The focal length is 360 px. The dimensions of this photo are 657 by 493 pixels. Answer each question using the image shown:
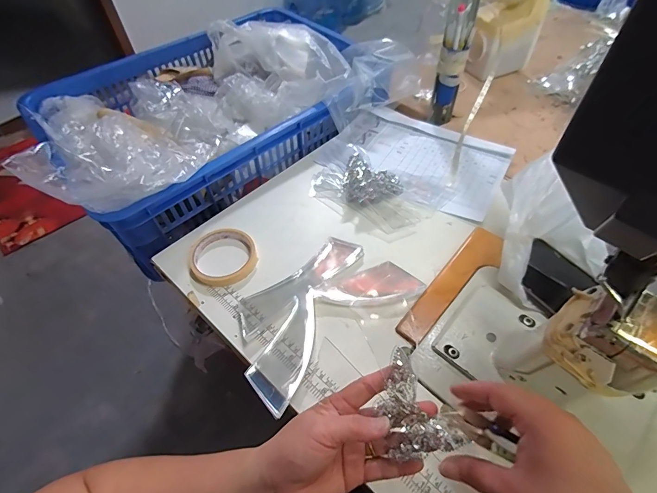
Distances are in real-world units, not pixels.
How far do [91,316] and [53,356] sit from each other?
0.158 metres

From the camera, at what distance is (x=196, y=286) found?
47.9 cm

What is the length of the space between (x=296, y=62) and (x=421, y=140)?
1.012ft

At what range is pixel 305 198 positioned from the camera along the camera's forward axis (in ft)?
1.893

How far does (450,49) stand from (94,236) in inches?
57.81

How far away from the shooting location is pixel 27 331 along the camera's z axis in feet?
4.023

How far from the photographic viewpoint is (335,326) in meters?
0.445

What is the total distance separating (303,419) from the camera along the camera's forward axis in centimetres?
30.0

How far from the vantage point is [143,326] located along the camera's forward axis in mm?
1244

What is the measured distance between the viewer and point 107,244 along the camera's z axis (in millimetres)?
1412

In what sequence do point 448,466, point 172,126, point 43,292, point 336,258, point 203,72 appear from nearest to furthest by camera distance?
point 448,466 → point 336,258 → point 172,126 → point 203,72 → point 43,292

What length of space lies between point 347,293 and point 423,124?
1.284ft

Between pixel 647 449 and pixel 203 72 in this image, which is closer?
pixel 647 449

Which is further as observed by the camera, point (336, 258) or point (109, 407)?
point (109, 407)

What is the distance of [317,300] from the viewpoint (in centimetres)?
45.6

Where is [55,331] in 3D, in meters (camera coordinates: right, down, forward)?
(-0.923, 0.286, 1.225)

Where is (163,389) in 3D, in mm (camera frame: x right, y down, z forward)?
(-520, 452, 1143)

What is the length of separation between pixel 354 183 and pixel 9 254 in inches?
61.94

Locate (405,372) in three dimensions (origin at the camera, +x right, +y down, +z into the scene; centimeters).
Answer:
(6.5, 10.6, 30.6)

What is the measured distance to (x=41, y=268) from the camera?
1.391 meters

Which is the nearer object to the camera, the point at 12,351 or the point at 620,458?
the point at 620,458

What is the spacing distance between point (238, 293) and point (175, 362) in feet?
2.828

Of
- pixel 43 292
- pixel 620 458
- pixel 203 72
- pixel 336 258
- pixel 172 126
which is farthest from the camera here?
pixel 43 292
